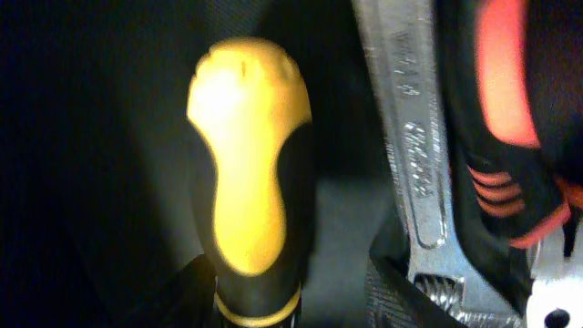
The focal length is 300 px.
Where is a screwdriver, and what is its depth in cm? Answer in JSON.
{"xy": [250, 114], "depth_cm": 5.8}
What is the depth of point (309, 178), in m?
0.072
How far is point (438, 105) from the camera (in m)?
0.070
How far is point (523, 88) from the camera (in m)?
0.064
